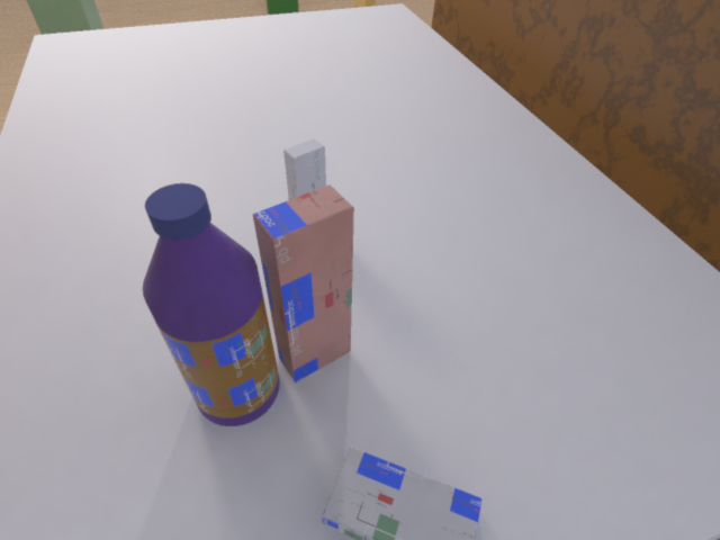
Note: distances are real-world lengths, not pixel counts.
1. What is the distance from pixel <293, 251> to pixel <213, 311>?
0.057 m
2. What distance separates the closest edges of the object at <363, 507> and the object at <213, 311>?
0.073 m
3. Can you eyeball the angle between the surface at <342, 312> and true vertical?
0 deg
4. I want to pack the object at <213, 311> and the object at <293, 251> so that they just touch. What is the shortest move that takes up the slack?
0.006 m
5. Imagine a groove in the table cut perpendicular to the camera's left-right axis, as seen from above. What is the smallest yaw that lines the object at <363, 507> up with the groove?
71 deg
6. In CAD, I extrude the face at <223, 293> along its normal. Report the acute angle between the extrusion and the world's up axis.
62 deg
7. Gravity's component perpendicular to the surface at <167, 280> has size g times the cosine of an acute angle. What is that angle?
62 deg
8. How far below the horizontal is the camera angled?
47 deg
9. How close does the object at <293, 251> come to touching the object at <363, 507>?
0.074 m
